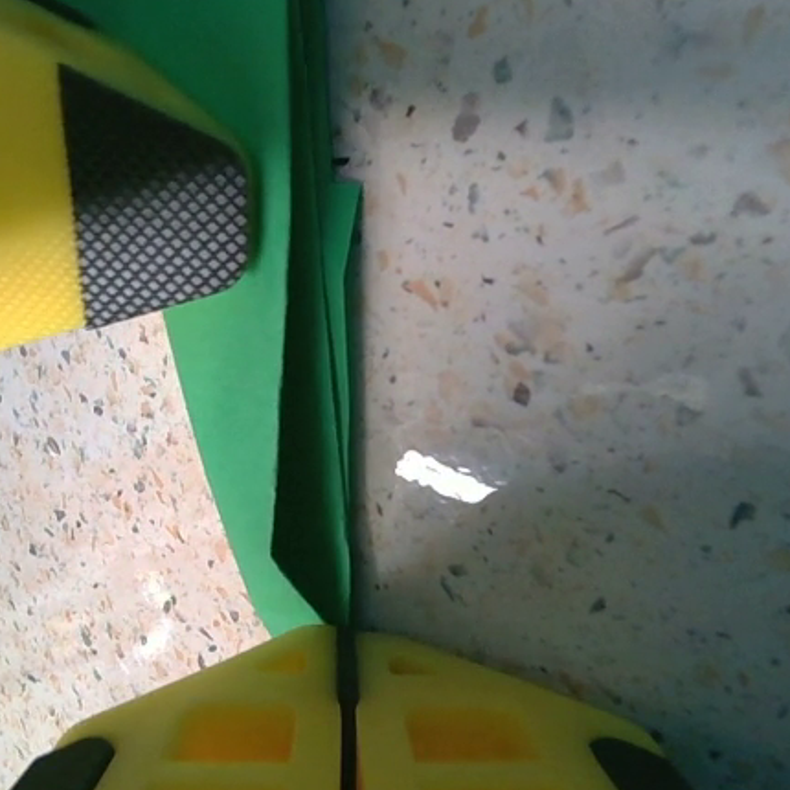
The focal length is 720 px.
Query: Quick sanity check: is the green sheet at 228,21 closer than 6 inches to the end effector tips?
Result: Yes
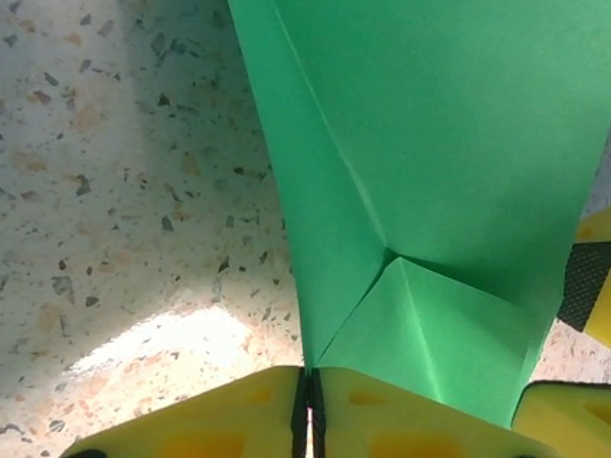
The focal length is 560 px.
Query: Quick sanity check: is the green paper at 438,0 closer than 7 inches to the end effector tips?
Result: Yes
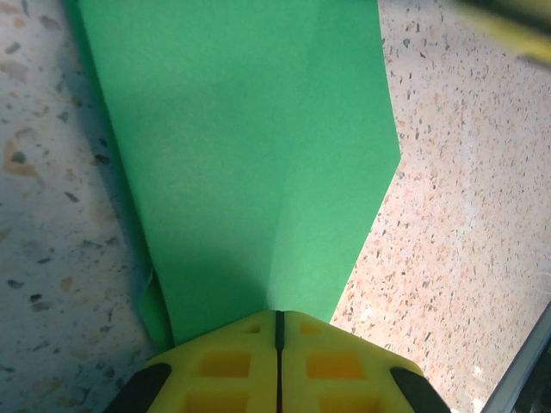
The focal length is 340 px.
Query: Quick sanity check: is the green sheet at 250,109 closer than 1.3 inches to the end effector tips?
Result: No
